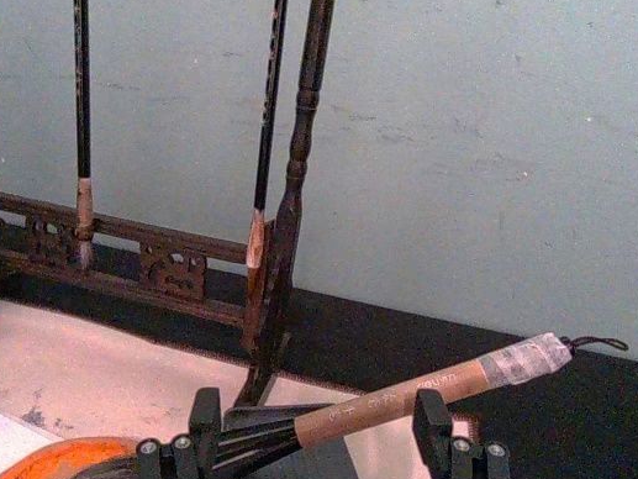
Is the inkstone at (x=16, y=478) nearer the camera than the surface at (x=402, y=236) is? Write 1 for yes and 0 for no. 1
